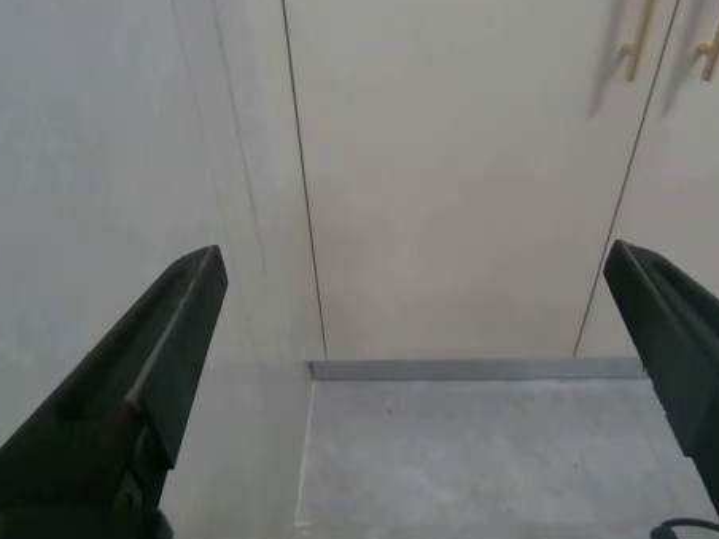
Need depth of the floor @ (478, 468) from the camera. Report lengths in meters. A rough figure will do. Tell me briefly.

0.78 m or so.

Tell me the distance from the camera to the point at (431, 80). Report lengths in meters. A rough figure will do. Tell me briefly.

0.55 m, roughly.

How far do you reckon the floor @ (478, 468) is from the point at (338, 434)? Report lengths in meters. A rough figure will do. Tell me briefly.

About 0.23 m.

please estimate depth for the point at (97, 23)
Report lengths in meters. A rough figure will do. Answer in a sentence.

The depth is 0.25 m.

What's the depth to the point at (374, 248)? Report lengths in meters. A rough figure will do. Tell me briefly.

About 0.69 m from the camera.

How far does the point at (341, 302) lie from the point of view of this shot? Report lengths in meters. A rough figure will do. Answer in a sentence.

It's 0.74 m away.

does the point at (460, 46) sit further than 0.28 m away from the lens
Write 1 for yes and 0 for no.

1

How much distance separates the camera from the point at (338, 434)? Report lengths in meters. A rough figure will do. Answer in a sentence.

That's 0.83 m.

